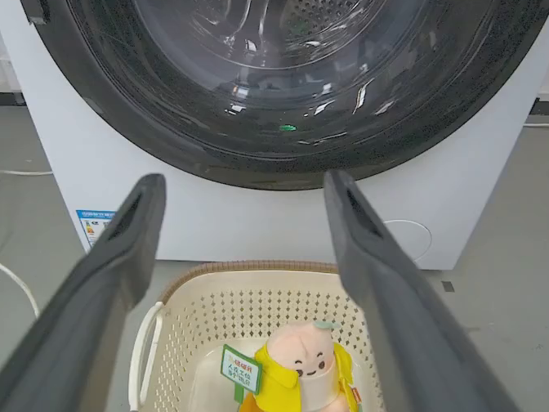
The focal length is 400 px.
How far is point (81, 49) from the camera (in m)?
0.41
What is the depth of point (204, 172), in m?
0.48
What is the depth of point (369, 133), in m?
0.43
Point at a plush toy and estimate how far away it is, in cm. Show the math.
Position in the image: (304, 405)
Endpoints: (249, 394), (351, 386)
Size in the image = √((351 − 249)² + (394 − 386)²) = 102 px
Real size ≈ 11.2 cm
Depth = focal length × real size / size in the image = 400 × 11.2 / 102 = 43.9 cm
